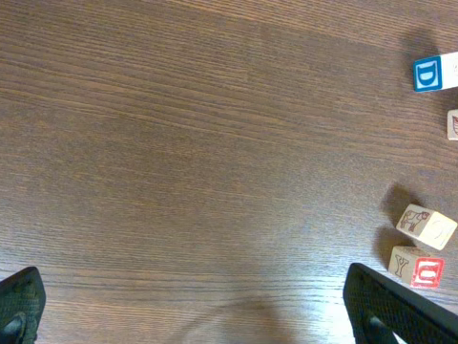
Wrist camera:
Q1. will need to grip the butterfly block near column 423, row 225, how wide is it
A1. ~31 millimetres.

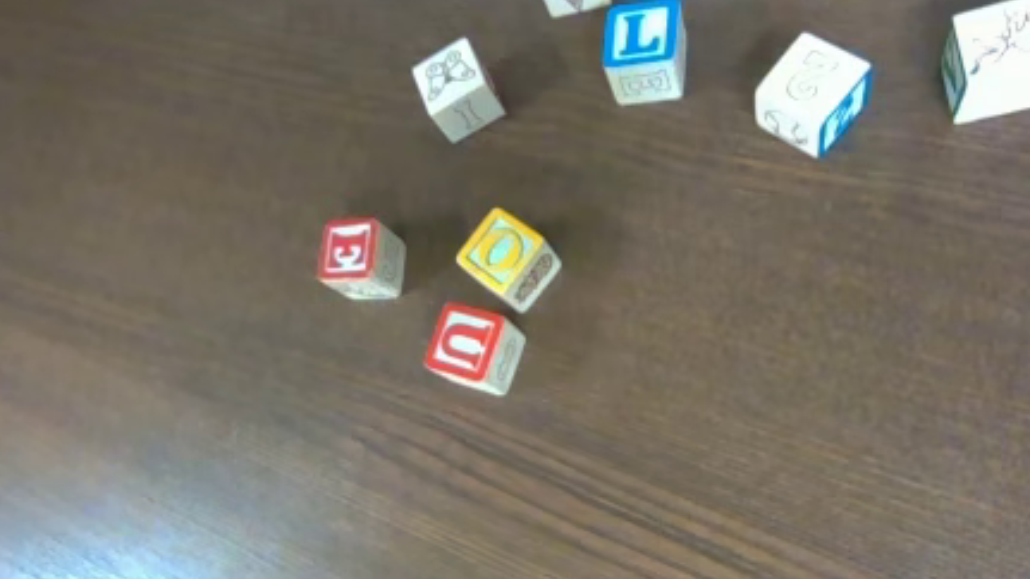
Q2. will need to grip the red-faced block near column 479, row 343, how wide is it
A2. ~38 millimetres.

